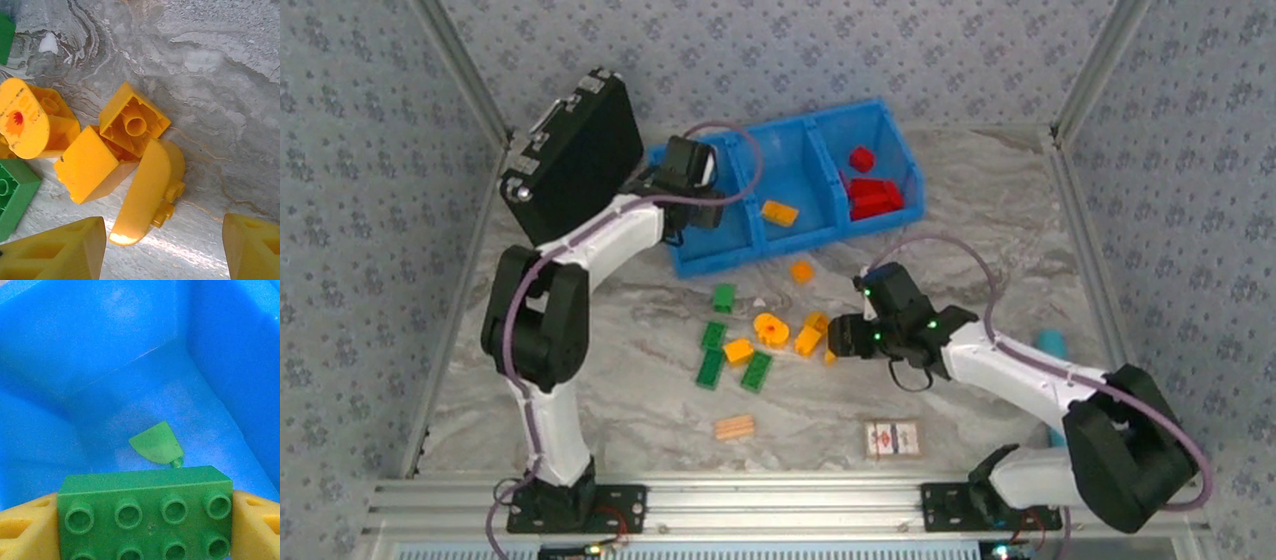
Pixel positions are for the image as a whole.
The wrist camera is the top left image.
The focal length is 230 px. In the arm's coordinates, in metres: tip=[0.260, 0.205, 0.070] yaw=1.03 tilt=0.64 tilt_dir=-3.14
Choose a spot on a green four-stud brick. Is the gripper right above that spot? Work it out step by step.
Green four-stud brick: pixel (0, 201)
Where the gripper would land: (194, 203)
Gap right in the picture ≈ -0.143 m
Gap up in the picture ≈ -0.001 m
Picture right, in the arm's axes = (cos(yaw), sin(yaw)) = (cos(1.03), sin(1.03)) = (0.515, 0.857)
Picture up, in the arm's axes = (-sin(yaw), cos(yaw)) = (-0.857, 0.515)
Move = gap right × picture right + gap up × picture up = -0.143 × (0.515, 0.857) + (-0.001) × (-0.857, 0.515) = (-0.073, -0.123) m
New position = tip + move = (0.260, 0.205) + (-0.073, -0.123) = (0.187, 0.082) m
Distance to move = √((-0.073)² + (-0.123)²) = 0.143 m
Lined up (within 0.02 m)? 0.143 ≥ 0.02, so no
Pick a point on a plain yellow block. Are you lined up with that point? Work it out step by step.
Plain yellow block: pixel (94, 169)
Where the gripper would land: (194, 203)
Gap right in the picture ≈ -0.051 m
Gap up in the picture ≈ 0.023 m
Picture right, in the arm's axes = (cos(yaw), sin(yaw)) = (cos(1.03), sin(1.03)) = (0.515, 0.857)
Picture up, in the arm's axes = (-sin(yaw), cos(yaw)) = (-0.857, 0.515)
Move = gap right × picture right + gap up × picture up = -0.051 × (0.515, 0.857) + 0.023 × (-0.857, 0.515) = (-0.046, -0.032) m
New position = tip + move = (0.260, 0.205) + (-0.046, -0.032) = (0.214, 0.173) m
Distance to move = √((-0.046)² + (-0.032)²) = 0.056 m
Lined up (within 0.02 m)? 0.056 ≥ 0.02, so no
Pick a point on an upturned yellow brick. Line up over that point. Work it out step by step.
Upturned yellow brick: pixel (133, 119)
Where the gripper would land: (194, 203)
Gap right in the picture ≈ -0.033 m
Gap up in the picture ≈ 0.053 m
Picture right, in the arm's axes = (cos(yaw), sin(yaw)) = (cos(1.03), sin(1.03)) = (0.515, 0.857)
Picture up, in the arm's axes = (-sin(yaw), cos(yaw)) = (-0.857, 0.515)
Move = gap right × picture right + gap up × picture up = -0.033 × (0.515, 0.857) + 0.053 × (-0.857, 0.515) = (-0.062, -0.001) m
New position = tip + move = (0.260, 0.205) + (-0.062, -0.001) = (0.198, 0.204) m
Distance to move = √((-0.062)² + (-0.001)²) = 0.062 m
Lined up before moving (within 0.02 m)? 0.062 ≥ 0.02, so no
